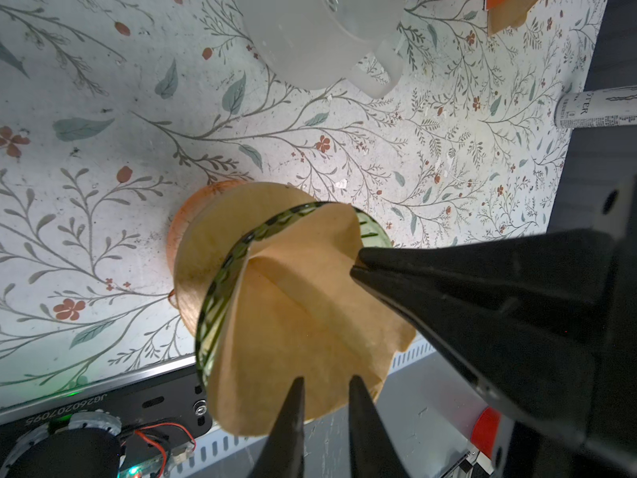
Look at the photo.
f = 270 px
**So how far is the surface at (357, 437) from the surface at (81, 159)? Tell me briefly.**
My estimate is 21.9 cm.

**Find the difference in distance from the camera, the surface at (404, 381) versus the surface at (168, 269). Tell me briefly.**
Roughly 22.6 cm farther from the camera.

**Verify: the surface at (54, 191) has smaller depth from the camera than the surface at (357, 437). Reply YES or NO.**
NO

